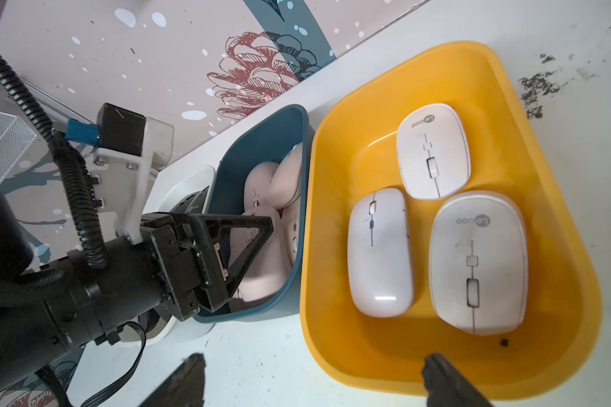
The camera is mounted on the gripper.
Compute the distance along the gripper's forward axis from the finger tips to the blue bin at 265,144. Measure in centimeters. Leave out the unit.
32.2

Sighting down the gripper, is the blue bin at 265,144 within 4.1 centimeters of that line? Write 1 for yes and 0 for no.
0

